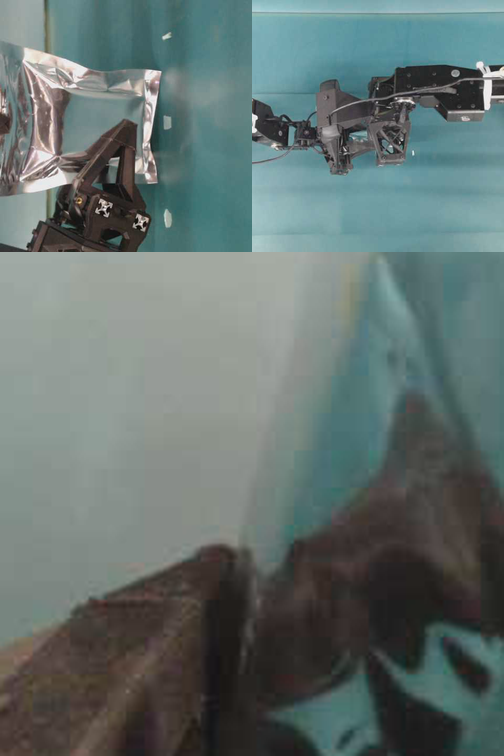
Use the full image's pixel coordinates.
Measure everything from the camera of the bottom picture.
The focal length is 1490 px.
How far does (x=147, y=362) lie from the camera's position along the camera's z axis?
209mm

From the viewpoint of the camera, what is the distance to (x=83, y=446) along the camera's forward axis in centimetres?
20.2

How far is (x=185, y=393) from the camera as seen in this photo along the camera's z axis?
207 mm

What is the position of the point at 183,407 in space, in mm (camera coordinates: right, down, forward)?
(-9, -13, 206)

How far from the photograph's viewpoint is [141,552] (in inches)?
7.64

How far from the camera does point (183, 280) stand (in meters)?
0.22

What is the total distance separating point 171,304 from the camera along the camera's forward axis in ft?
0.70

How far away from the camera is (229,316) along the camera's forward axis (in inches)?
8.38

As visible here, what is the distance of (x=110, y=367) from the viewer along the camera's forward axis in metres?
0.21

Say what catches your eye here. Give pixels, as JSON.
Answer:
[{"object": "puffed foil", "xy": [442, 552]}]

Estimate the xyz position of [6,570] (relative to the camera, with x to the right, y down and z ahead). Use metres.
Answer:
(-0.031, 0.008, 0.193)
